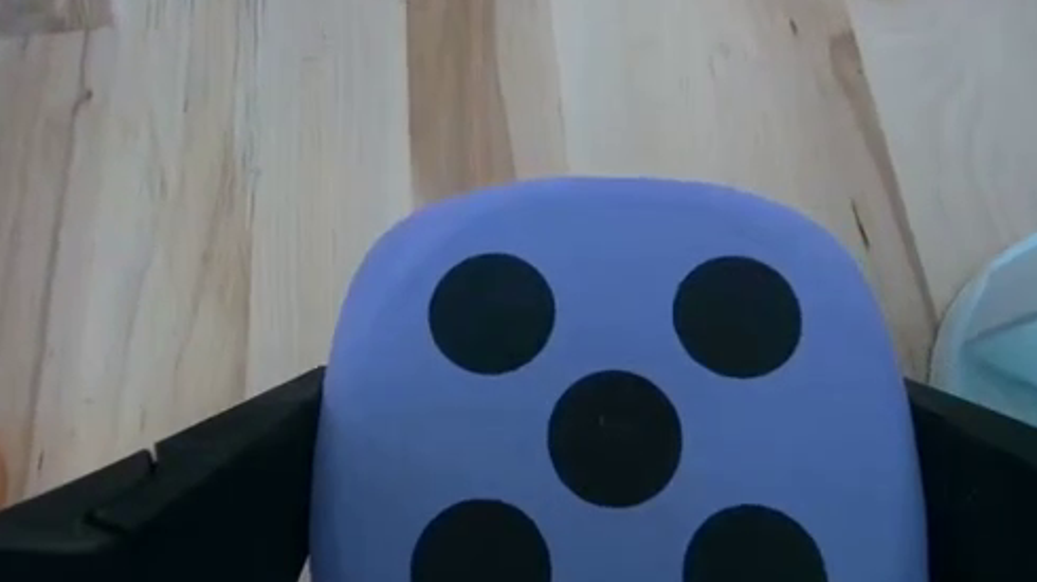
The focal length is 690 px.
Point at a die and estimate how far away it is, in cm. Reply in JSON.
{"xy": [614, 468], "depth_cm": 7.9}
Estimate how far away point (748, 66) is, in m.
0.199
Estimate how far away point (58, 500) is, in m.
0.063
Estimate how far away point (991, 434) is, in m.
0.080
